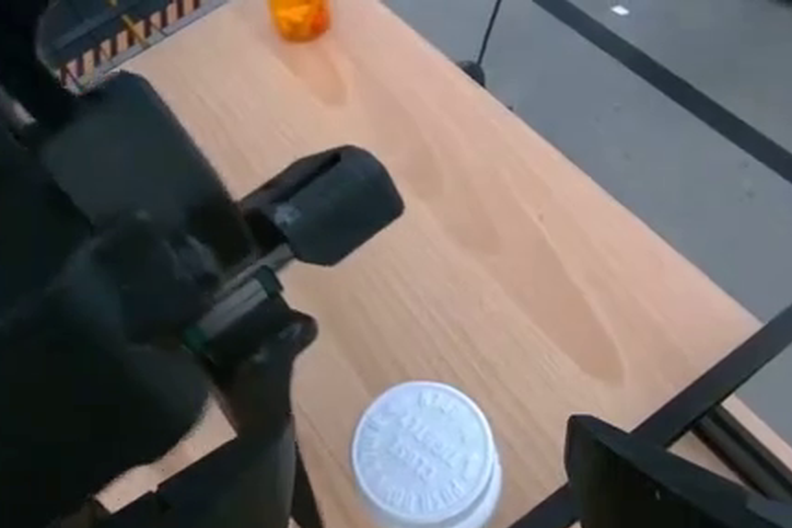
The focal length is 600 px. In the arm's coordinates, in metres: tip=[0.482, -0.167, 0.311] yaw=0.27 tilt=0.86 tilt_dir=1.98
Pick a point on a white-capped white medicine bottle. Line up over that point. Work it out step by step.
White-capped white medicine bottle: at (424, 466)
Where the gripper would land: (458, 516)
Gap right in the image ≈ -0.010 m
Gap up in the image ≈ 0.014 m
Image right, in the arm's axes = (cos(yaw), sin(yaw)) = (cos(0.27), sin(0.27)) = (0.964, 0.267)
Image up, in the arm's axes = (-sin(yaw), cos(yaw)) = (-0.267, 0.964)
Move = gap right * image right + gap up * image up = -0.010 * (0.964, 0.267) + 0.014 * (-0.267, 0.964) = (-0.013, 0.011) m
Target = tip + move = (0.482, -0.167) + (-0.013, 0.011) = (0.469, -0.156) m
Length of the move = sqrt((-0.013)^2 + 0.011^2) = 0.017 m
Lined up already (within 0.02 m)? 0.017 < 0.02, so yes
